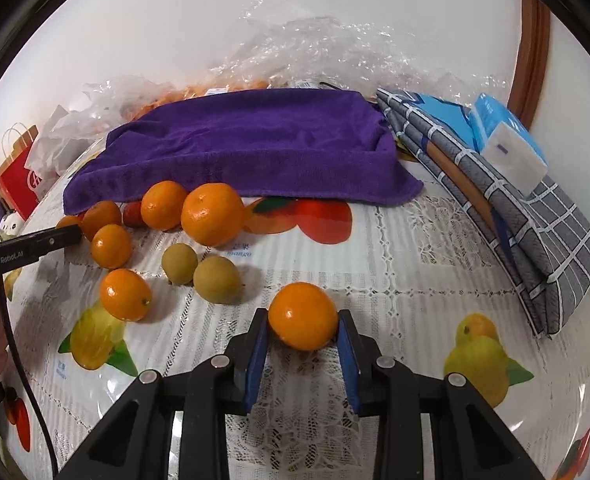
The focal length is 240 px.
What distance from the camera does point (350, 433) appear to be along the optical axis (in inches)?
3.21

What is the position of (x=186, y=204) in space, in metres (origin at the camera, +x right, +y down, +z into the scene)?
(-0.070, -0.023, 0.145)

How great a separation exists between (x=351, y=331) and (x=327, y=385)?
3.3cm

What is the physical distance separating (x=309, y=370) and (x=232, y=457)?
0.197 feet

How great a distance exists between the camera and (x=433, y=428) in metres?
0.052

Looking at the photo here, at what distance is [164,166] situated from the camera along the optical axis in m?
0.180

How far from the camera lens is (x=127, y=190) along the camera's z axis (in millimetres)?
192

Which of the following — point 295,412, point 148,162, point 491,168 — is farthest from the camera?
point 148,162

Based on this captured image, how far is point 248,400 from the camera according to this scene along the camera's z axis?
64mm

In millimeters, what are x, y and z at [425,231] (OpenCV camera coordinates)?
(99, -8, 165)

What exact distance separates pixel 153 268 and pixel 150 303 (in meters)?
0.036

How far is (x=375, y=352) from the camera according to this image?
83 millimetres

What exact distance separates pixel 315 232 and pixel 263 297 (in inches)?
2.33

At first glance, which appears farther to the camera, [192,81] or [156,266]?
[192,81]

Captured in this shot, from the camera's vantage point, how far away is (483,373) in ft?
0.302

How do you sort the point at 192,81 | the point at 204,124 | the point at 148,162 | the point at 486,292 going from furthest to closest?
the point at 192,81, the point at 204,124, the point at 148,162, the point at 486,292

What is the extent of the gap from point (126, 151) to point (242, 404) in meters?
0.322

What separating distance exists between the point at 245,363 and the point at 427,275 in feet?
0.410

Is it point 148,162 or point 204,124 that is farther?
point 204,124

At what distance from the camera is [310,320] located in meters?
0.102

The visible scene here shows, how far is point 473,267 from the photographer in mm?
143

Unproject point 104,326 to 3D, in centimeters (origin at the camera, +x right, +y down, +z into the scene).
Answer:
(-13.0, 5.5, 11.7)
